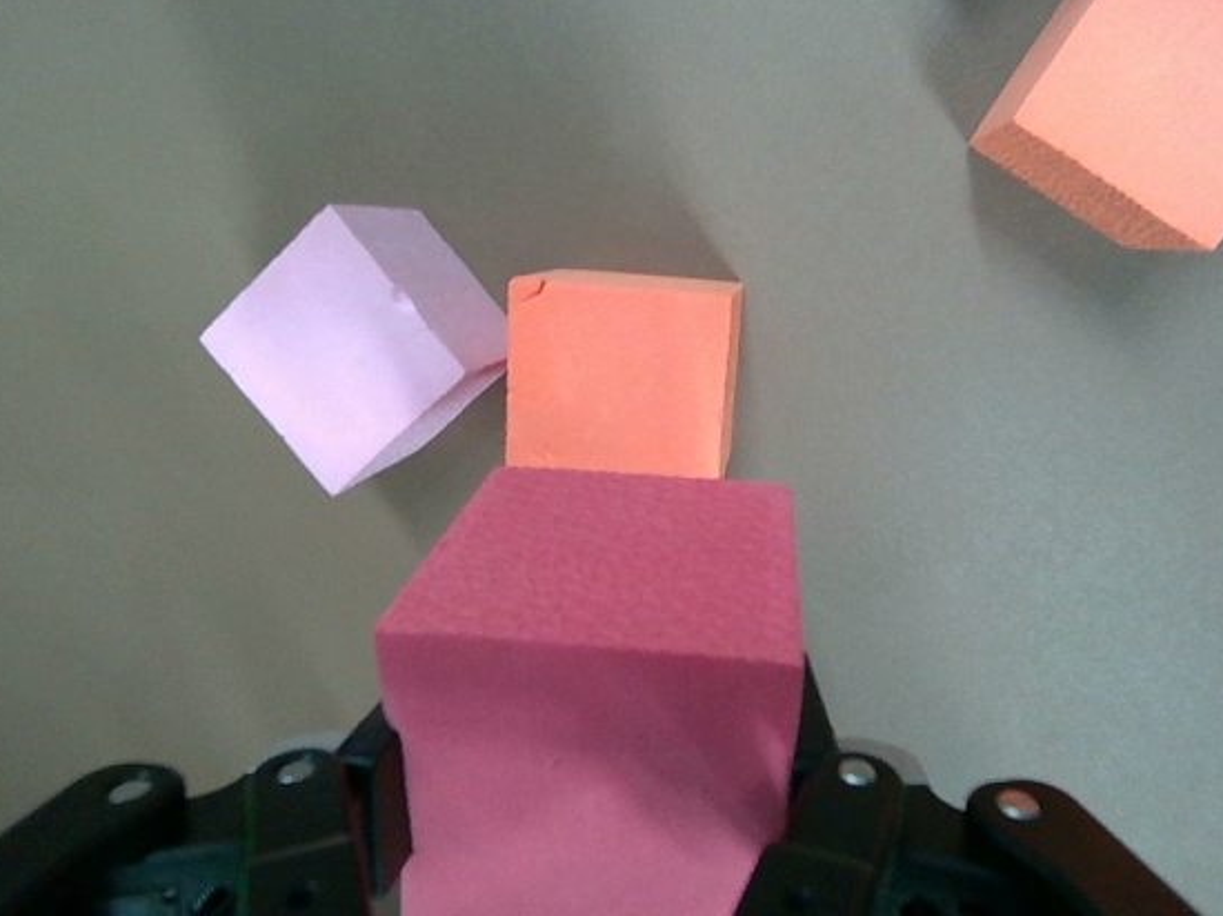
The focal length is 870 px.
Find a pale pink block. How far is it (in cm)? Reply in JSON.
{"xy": [350, 345], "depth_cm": 24.6}
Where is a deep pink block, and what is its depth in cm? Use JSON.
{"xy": [594, 705], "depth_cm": 11.7}
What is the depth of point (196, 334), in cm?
31.7
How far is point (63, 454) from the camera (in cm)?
33.4
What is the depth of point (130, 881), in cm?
9.7
